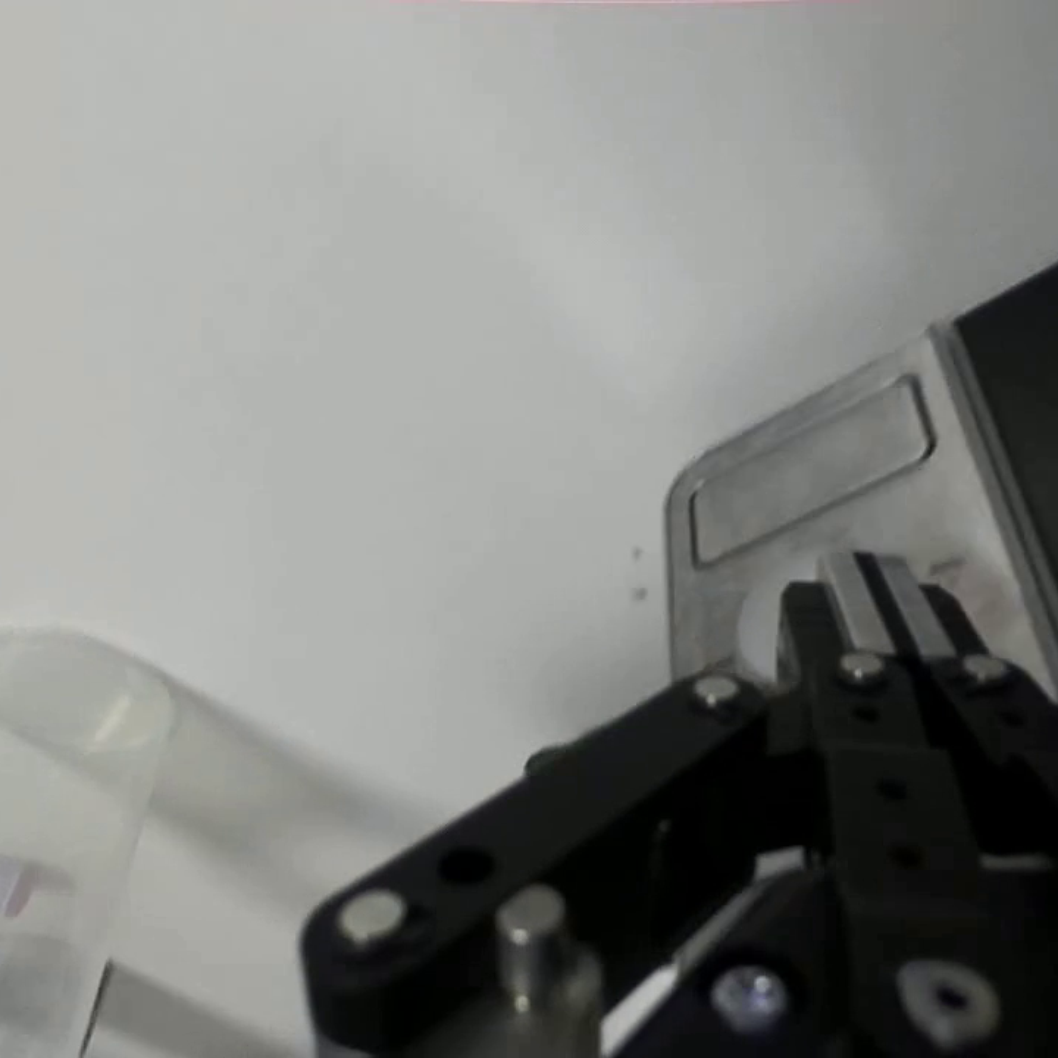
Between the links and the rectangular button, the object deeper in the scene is the rectangular button.
